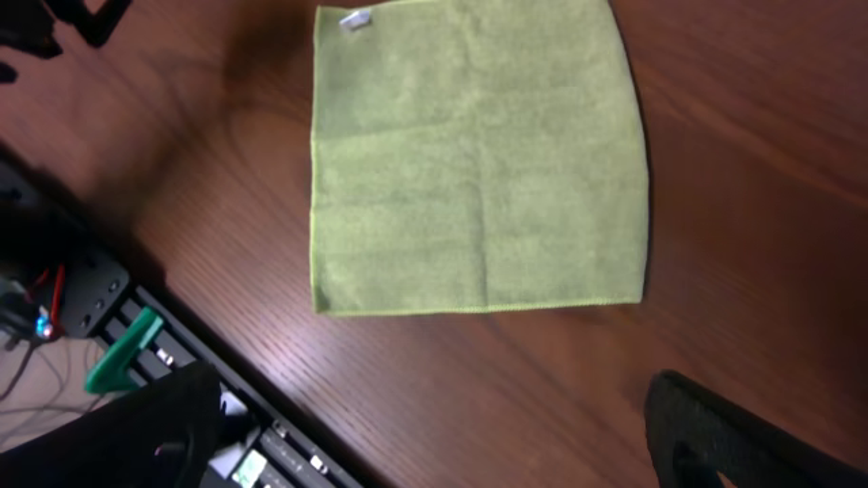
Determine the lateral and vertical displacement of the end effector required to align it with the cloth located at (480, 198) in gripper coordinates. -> Right by 4.1 cm and down by 5.1 cm
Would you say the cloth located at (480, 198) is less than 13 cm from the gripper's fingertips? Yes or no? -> No
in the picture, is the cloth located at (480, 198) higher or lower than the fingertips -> Higher
